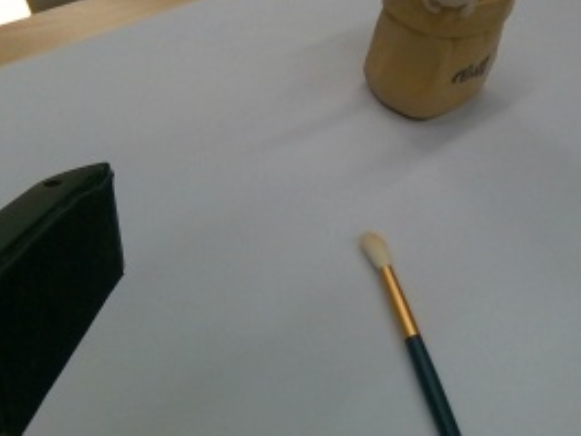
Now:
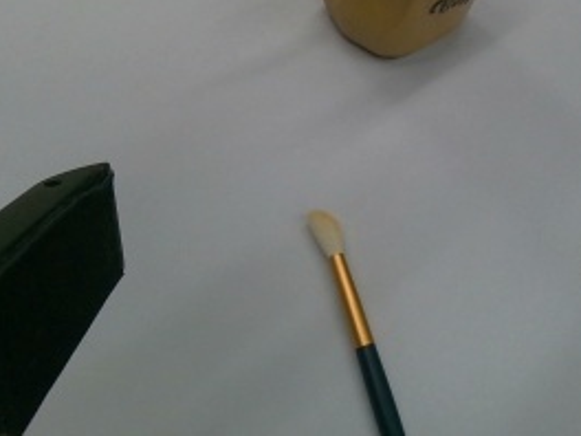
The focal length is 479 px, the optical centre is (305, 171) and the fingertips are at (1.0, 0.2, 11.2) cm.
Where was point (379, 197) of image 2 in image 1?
[418, 224]
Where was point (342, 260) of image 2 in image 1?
[390, 271]
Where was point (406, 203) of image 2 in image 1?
[440, 229]
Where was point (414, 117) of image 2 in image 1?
[445, 163]
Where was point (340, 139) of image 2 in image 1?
[382, 181]
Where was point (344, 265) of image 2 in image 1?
[392, 274]
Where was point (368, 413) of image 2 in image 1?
[418, 394]
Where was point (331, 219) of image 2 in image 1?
[379, 239]
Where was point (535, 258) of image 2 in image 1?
[553, 273]
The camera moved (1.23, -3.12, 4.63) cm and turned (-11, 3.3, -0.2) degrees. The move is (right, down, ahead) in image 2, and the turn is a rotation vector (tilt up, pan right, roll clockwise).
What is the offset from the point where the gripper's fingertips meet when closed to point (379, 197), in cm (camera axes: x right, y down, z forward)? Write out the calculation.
Match in image 1: (418, 224)
Lens distortion: small
Without the rotation = (418, 224) rotated by (11, -3.3, 0.2) degrees = (389, 132)
Shift in y = 132 - 197 = -65 px
Pixels from centre = 132 - 171 = -39 px
Depth = (focal length × move down - pixels from centre × move ahead) / shift = (479 × (-3.12) - (-39) × 4.63) / (-65) = (-1494.48 - (-180.57)) / (-65) = -1313.91 / (-65) = 20.2 cm
Right of the camera = (x - centre x) × depth / focal length = (379 - 305) × 20.2 / 479 = 3.1 cm
Down from the camera = (y - centre y) × depth / focal length = (197 - 171) × 20.2 / 479 = 1.1 cm
From the fingertips = (right, down, depth) - fingertips = (3.1, 1.1, 20.2) - (1.0, 0.2, 11.2) = (2.1, 0.9, 9.0) cm
Between the fingers? no
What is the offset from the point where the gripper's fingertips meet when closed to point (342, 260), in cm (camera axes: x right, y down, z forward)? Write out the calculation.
Match in image 1: (390, 271)
Lens distortion: small
Without the rotation = (390, 271) rotated by (11, -3.3, 0.2) degrees = (360, 177)
Shift in y = 177 - 260 = -83 px
Pixels from centre = 177 - 171 = 6 px
Depth = (focal length × move down - pixels from centre × move ahead) / shift = (479 × (-3.12) - 6 × 4.63) / (-83) = (-1494.48 - 27.78) / (-83) = -1522.26 / (-83) = 18.3 cm
Right of the camera = (x - centre x) × depth / focal length = (342 - 305) × 18.3 / 479 = 1.4 cm
Down from the camera = (y - centre y) × depth / focal length = (260 - 171) × 18.3 / 479 = 3.4 cm
From the fingertips = (right, down, depth) - fingertips = (1.4, 3.4, 18.3) - (1.0, 0.2, 11.2) = (0.4, 3.2, 7.1) cm
Between the fingers? no
